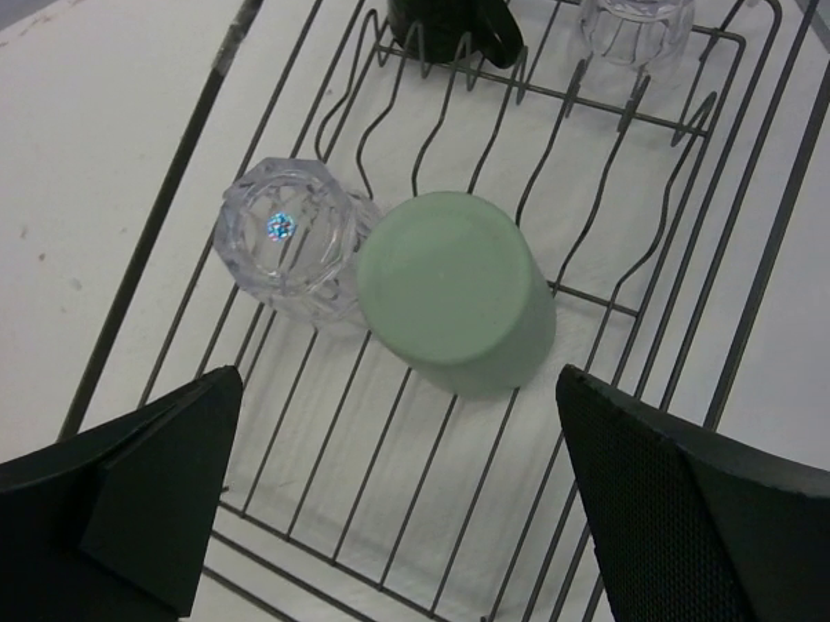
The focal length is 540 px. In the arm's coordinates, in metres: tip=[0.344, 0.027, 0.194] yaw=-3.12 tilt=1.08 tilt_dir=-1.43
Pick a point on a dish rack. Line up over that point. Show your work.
Dish rack: at (399, 502)
Spot straight below the gripper: (422, 378)
Gap right in the picture ≈ -0.040 m
Gap up in the picture ≈ -0.065 m
Picture right, in the arm's axes = (cos(yaw), sin(yaw)) = (cos(-3.12), sin(-3.12)) = (-1.000, -0.022)
Picture up, in the arm's axes = (-sin(yaw), cos(yaw)) = (0.022, -1.000)
Move = gap right × picture right + gap up × picture up = -0.040 × (-1.000, -0.022) + (-0.065) × (0.022, -1.000) = (0.039, 0.066) m
Target = tip + move = (0.344, 0.027) + (0.039, 0.066) = (0.383, 0.093) m
Length of the move = √(0.039² + 0.066²) = 0.077 m
Lined up already (within 0.02 m)? 0.077 ≥ 0.02, so no
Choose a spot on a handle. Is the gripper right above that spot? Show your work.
Handle: at (501, 40)
Spot straight below the gripper: (422, 378)
Gap right in the picture ≈ 0.030 m
Gap up in the picture ≈ 0.191 m
Picture right, in the arm's axes = (cos(yaw), sin(yaw)) = (cos(-3.12), sin(-3.12)) = (-1.000, -0.022)
Picture up, in the arm's axes = (-sin(yaw), cos(yaw)) = (0.022, -1.000)
Move = gap right × picture right + gap up × picture up = 0.030 × (-1.000, -0.022) + 0.191 × (0.022, -1.000) = (-0.026, -0.192) m
Target = tip + move = (0.344, 0.027) + (-0.026, -0.192) = (0.318, -0.165) m
Length of the move = √((-0.026)² + (-0.192)²) = 0.194 m
Lined up (within 0.02 m)? 0.194 ≥ 0.02, so no
